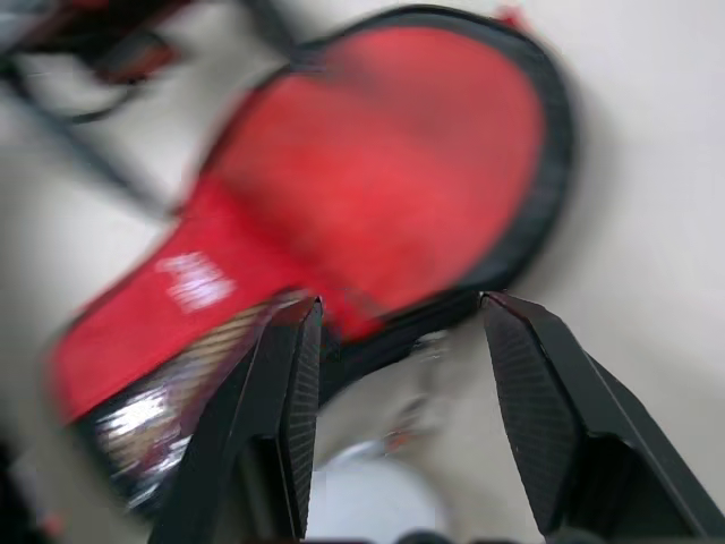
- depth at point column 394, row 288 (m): 0.178
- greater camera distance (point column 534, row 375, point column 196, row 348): point column 196, row 348
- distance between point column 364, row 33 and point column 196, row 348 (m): 0.179
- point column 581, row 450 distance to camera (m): 0.062
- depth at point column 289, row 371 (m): 0.070
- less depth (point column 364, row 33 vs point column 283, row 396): point column 283, row 396
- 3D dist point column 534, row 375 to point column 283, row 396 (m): 0.041
